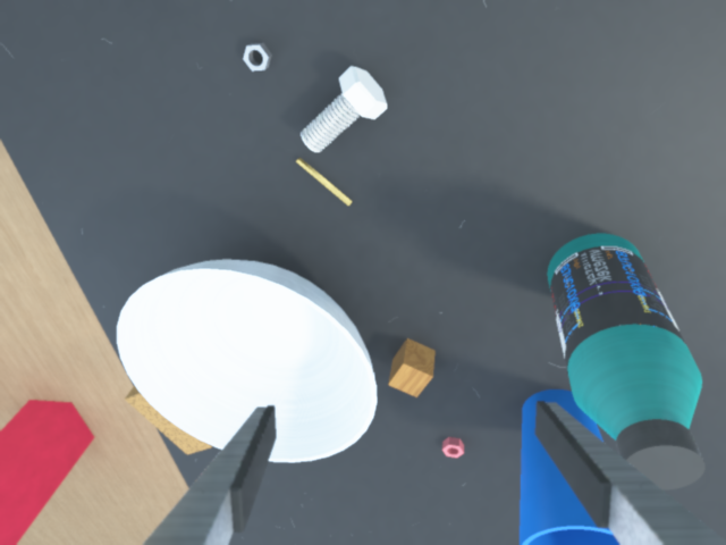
### Which is further off, the spot at (36, 345) or the nut at (251, 59)?
The spot at (36, 345)

### Which is further off, the spot at (650, 99) or the cup at (549, 487)?
The cup at (549, 487)

### Which is further off, the bowl at (248, 357) or the block at (412, 368)?
The bowl

### Which is further off, the bolt at (346, 108) or the bottle at (627, 357)?
The bolt

### Along the viewing direction, how far away is the spot at (285, 125)?
11.8 in

### The spot at (600, 291) — depth?
10.3 in

### Depth reading at the spot at (92, 43)?
11.5 in

